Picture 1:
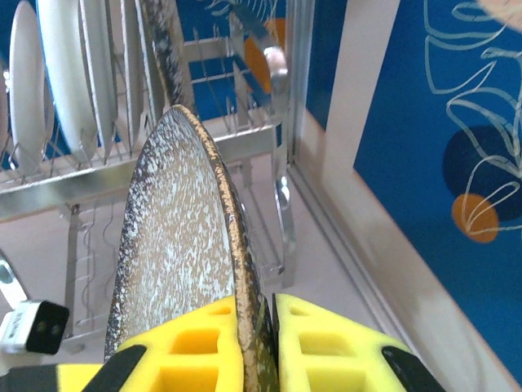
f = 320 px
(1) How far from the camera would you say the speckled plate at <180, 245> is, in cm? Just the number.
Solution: 17.5
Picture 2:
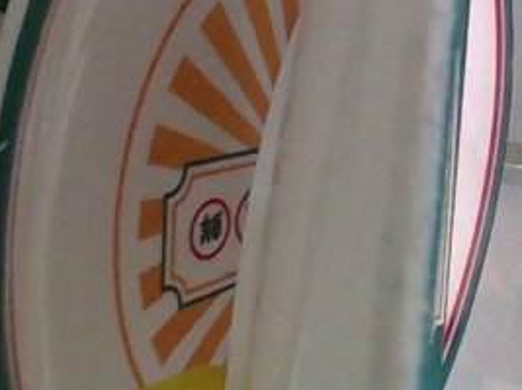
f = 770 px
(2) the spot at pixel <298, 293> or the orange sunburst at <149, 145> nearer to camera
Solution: spot at pixel <298, 293>
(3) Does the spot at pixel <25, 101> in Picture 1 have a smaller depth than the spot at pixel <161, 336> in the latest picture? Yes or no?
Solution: no
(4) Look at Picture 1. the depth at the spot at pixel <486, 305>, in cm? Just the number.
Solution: 39.2
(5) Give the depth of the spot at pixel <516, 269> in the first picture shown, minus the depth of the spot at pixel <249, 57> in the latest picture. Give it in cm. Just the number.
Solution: 20.0
